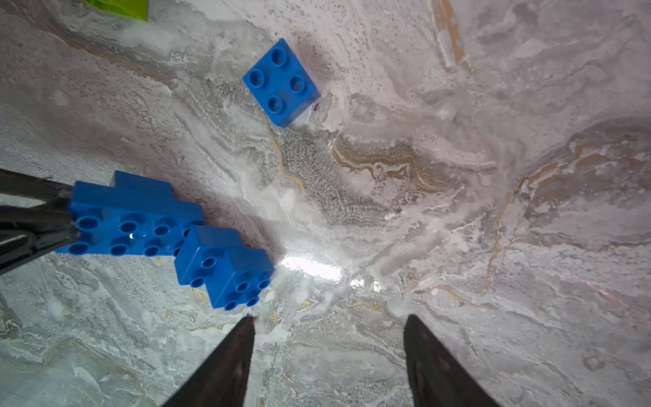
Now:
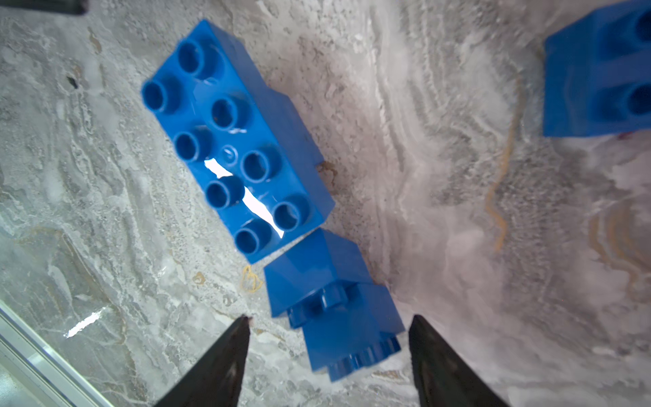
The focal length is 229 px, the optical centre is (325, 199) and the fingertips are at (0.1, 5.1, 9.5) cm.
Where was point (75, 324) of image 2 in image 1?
[108, 404]
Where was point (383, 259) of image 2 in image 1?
[257, 235]
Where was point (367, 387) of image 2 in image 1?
[299, 322]
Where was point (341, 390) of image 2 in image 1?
[287, 334]
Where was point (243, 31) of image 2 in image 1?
[121, 156]
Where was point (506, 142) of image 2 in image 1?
[271, 139]
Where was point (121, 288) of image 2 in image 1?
[126, 354]
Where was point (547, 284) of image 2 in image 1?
[339, 197]
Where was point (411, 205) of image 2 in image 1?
[251, 196]
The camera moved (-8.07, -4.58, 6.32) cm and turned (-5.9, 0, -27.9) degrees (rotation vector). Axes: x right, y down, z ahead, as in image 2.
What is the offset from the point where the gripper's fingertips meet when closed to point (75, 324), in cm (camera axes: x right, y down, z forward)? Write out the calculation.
Same point in image 1: (108, 404)
Lens distortion: small, but non-square pixels can throw off triangulation
Depth ≈ 17.5 cm
Right of the camera ≈ -19.2 cm
Down from the camera ≈ 9.0 cm
From the fingertips = (right, down, depth) − fingertips = (-19.2, 9.0, 17.5) − (0.1, 5.1, 9.5) = (-19.3, 3.9, 8.0) cm
Between the fingers? no
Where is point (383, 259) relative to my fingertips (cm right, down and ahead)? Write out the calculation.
Same point in image 1: (257, 235)
Lens distortion: small
With the camera's turn undone = (257, 235) rotated by (5.9, 0, 27.9) degrees = (254, 176)
Parallax in x = 254 − 383 = -129 px
Pixels from centre = 254 − 325 = -71 px
Depth = (focal length × move right − pixels from centre × move ahead) / parallax = (229 × (-8.07) − (-71) × 6.32) / (-129) = (-1848.03 − (-448.72)) / (-129) = -1399.31 / (-129) = 10.8 cm
Right of the camera ≈ 2.8 cm
Down from the camera ≈ 2.7 cm
From the fingertips = (right, down, depth) − fingertips = (2.8, 2.7, 10.8) − (0.1, 5.1, 9.5) = (2.7, -2.4, 1.3) cm
Between the fingers? no
